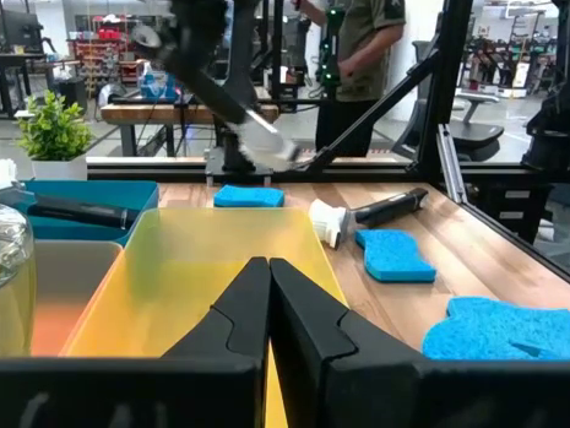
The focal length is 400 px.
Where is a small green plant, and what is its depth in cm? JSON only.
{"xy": [55, 140], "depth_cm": 69.9}
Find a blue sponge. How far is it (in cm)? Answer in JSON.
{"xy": [494, 330], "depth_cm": 35.3}
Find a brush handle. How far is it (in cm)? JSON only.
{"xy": [115, 217], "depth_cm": 48.5}
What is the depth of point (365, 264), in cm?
47.1
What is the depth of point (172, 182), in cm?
82.5
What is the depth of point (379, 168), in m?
0.854
